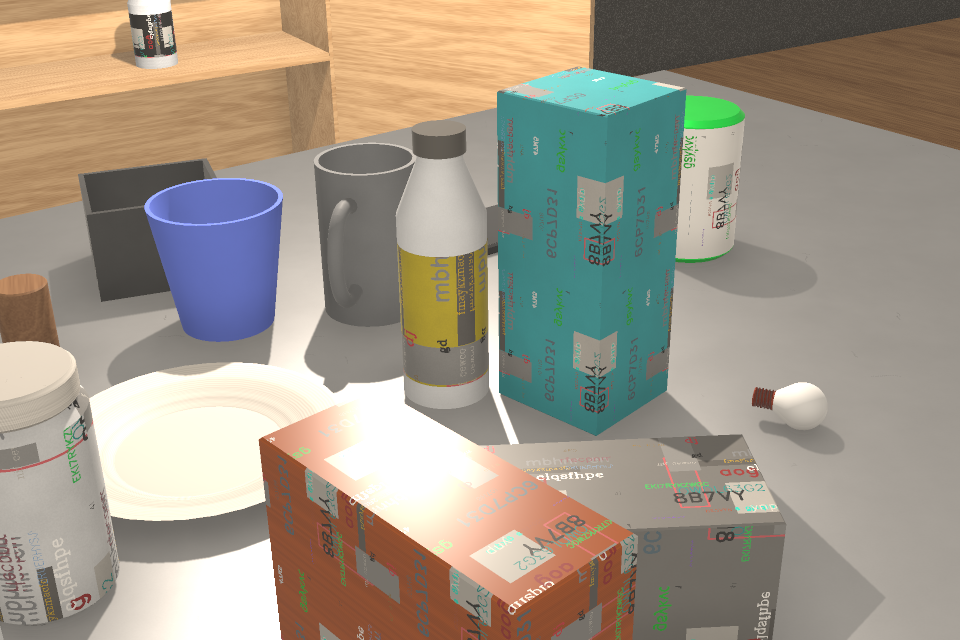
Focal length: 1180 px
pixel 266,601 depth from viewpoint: 0.54 m
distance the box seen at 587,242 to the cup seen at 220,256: 0.25 m
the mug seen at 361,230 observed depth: 0.77 m
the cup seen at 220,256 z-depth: 0.74 m
